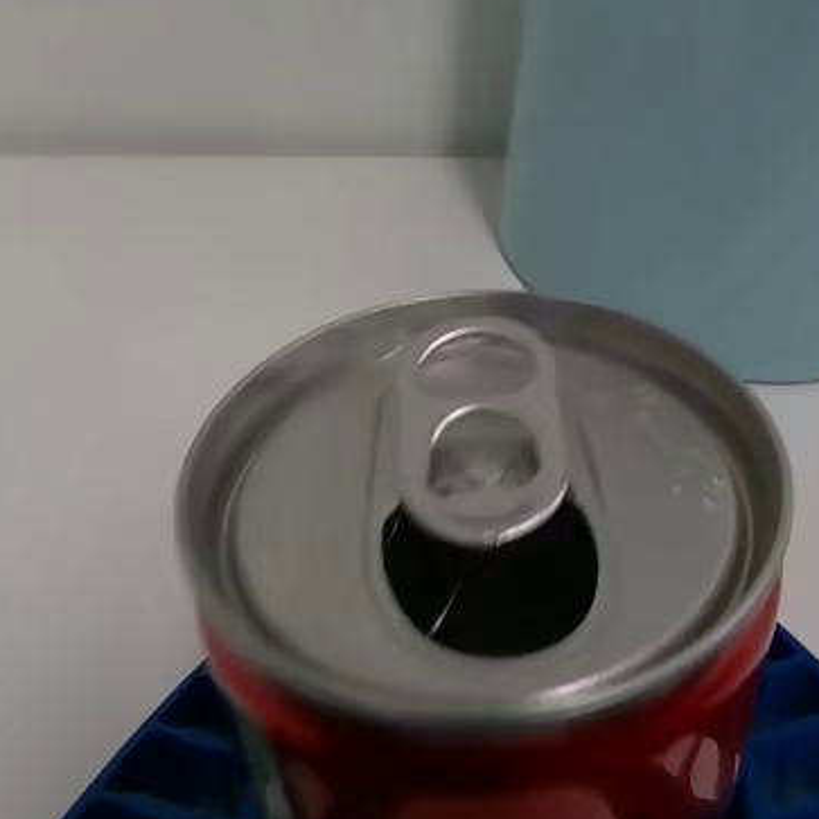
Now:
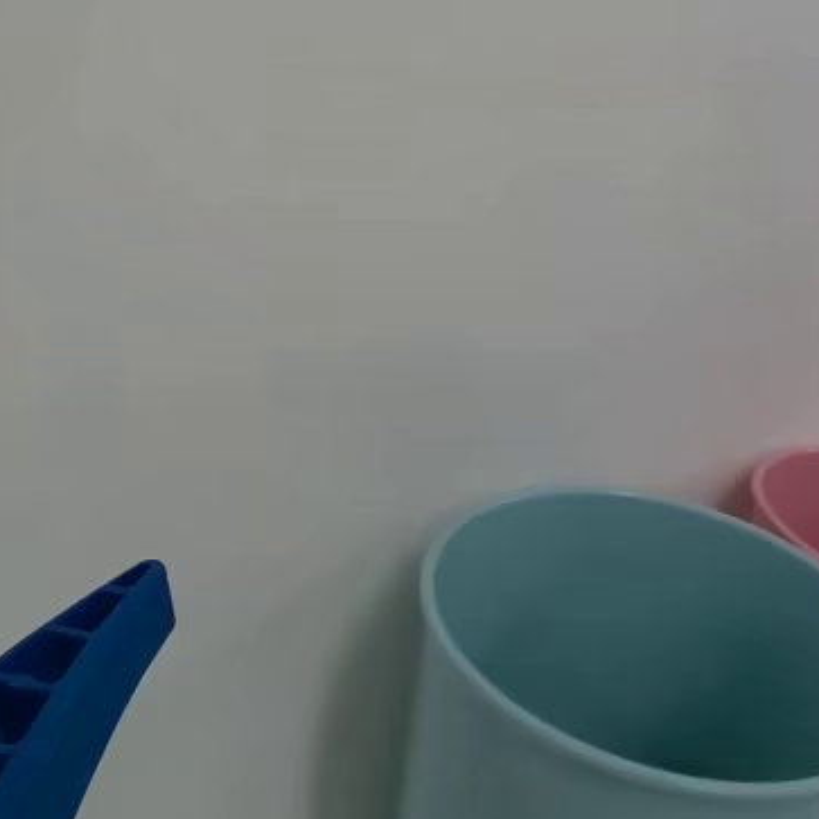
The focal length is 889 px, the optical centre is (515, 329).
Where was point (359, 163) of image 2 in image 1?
out of view
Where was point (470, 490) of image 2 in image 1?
out of view
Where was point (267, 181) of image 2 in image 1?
out of view
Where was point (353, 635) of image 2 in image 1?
out of view
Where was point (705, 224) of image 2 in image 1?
out of view
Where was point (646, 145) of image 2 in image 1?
out of view
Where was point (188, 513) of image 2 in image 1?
out of view
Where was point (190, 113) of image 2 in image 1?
out of view
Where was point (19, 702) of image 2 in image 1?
on the gripper
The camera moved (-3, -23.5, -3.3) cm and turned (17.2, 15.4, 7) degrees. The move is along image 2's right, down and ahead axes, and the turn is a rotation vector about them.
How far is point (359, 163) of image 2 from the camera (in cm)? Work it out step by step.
Same point in image 1: out of view, so can't triangulate
Depth by eye: about 28.4 cm
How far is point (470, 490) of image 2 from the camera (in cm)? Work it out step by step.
Same point in image 1: out of view, so can't triangulate
Depth by eye: about 35.1 cm
